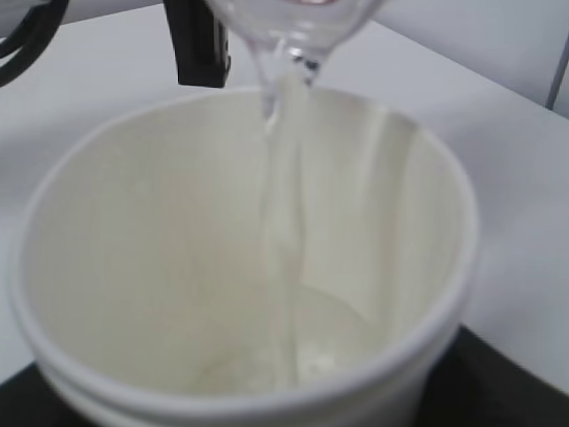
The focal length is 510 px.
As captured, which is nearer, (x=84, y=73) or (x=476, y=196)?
(x=476, y=196)

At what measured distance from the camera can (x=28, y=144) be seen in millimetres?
415

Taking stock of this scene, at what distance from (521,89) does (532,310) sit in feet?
0.789

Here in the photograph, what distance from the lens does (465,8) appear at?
17.87 inches

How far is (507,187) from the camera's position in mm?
331

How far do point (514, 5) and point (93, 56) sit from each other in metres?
0.418

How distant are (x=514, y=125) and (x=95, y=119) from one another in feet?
1.123

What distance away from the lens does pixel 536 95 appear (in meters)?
0.418

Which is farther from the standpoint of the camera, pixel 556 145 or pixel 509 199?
pixel 556 145

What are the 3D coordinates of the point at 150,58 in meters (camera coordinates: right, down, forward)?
(-0.143, -0.165, 0.536)

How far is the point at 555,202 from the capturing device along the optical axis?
318 mm

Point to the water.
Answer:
(283, 215)

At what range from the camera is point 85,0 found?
65.8 cm

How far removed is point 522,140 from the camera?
371 mm

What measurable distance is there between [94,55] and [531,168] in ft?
1.478

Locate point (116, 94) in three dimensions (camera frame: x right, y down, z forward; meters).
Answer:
(-0.159, -0.113, 0.476)

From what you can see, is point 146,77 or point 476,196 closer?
point 476,196

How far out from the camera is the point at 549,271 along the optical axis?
0.275m

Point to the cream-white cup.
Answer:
(246, 277)
